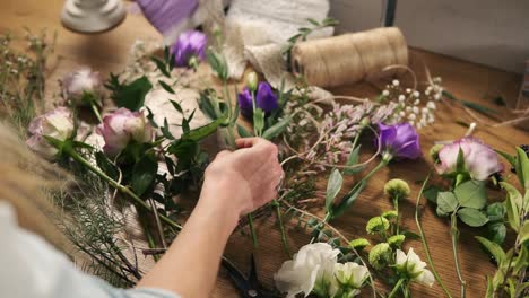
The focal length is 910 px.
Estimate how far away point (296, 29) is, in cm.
128.3
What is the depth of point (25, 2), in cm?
140.6
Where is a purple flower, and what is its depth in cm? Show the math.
Pixel: (471, 158)
Edge pixels: (439, 155), (501, 163)
Size in the image = √((501 - 439)² + (163 - 155)²) = 63 px
True size ≈ 7.2 cm
Distance from the camera = focal length × true size / size in the image = 910 × 7.2 / 63 = 104.0 cm
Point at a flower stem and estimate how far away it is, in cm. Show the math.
Pixel: (119, 186)
Edge pixels: (64, 148), (180, 229)
Size in the image = √((180 - 64)² + (229 - 148)²) = 141 px
True size ≈ 16.2 cm
Distance from the camera = focal length × true size / size in the image = 910 × 16.2 / 141 = 104.6 cm
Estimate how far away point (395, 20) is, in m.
1.29
